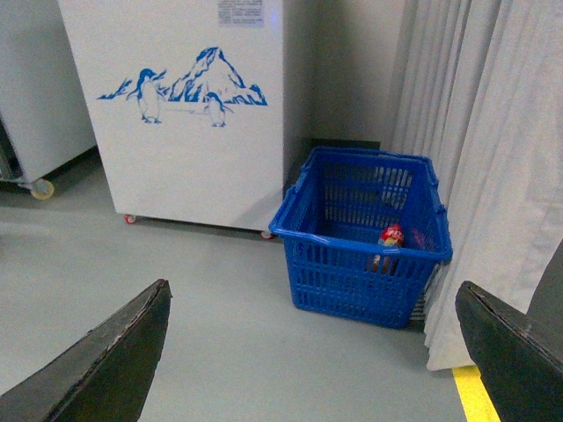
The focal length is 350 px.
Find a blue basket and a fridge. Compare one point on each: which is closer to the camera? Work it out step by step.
Blue basket: at (350, 192), depth ~ 100.6 cm
Fridge: at (198, 87), depth ~ 78.6 cm
Compare the depths: 78.6 < 100.6
Closer: fridge
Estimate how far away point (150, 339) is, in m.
0.087
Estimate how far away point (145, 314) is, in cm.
8.4
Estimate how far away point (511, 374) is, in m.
0.080
